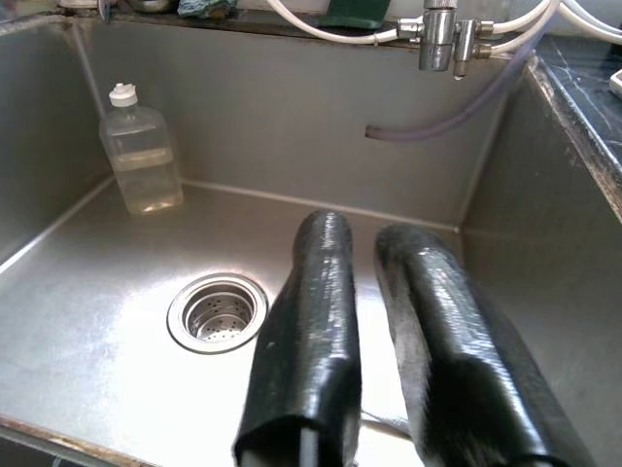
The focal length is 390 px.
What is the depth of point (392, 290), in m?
0.080
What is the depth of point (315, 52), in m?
0.417
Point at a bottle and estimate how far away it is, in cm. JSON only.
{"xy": [142, 146], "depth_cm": 47.4}
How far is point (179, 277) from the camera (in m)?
0.456
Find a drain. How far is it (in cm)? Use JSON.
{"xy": [217, 312], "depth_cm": 43.2}
